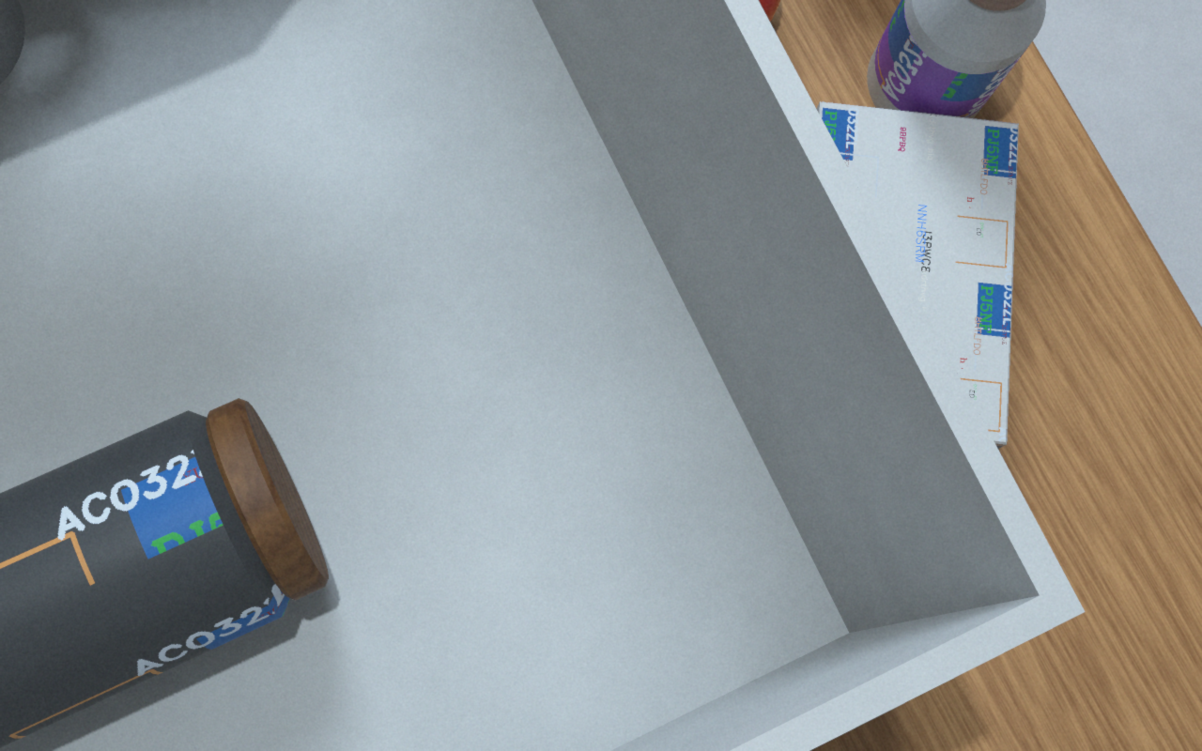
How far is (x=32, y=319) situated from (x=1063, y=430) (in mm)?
416

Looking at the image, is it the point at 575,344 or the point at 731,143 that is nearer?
the point at 731,143

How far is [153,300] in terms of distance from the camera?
0.579m

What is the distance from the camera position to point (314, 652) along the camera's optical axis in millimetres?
552

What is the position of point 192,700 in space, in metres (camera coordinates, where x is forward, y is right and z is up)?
(0.546, -0.154, -0.123)

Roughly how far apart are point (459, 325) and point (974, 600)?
0.841 ft

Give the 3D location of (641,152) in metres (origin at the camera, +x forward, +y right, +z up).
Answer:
(0.545, 0.015, 0.084)

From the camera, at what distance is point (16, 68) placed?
598 millimetres

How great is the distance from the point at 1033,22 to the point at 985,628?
277 mm

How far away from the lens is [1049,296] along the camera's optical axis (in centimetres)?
60.0

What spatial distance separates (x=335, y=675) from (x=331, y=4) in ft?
0.910

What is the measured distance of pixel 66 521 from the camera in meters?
0.481

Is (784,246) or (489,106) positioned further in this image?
(489,106)

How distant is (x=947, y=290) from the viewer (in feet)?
1.862

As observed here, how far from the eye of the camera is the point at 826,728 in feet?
1.123

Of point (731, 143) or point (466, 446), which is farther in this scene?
point (466, 446)

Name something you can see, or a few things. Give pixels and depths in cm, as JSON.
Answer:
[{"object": "jar", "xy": [145, 561], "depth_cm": 47.8}]

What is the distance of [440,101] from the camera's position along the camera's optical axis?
60.3 centimetres
